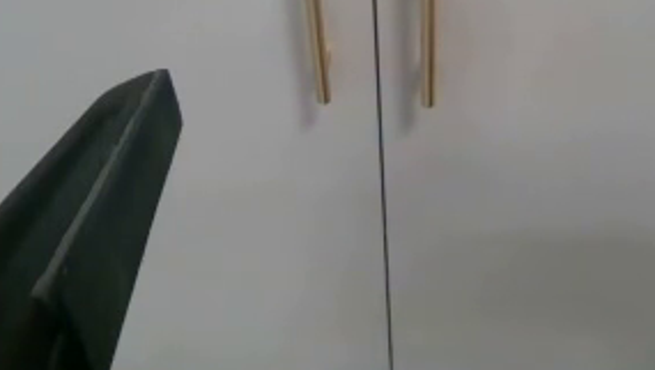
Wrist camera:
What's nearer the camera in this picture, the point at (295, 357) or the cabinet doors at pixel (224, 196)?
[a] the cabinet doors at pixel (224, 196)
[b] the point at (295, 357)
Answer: a
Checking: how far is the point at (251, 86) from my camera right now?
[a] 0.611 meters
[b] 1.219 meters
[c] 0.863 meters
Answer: a
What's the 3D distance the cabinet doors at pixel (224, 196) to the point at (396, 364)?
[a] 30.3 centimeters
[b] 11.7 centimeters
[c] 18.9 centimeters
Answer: a
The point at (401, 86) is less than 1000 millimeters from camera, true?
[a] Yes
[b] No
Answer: a
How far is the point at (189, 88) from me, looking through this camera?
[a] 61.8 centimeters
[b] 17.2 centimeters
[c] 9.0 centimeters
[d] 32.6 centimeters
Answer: a
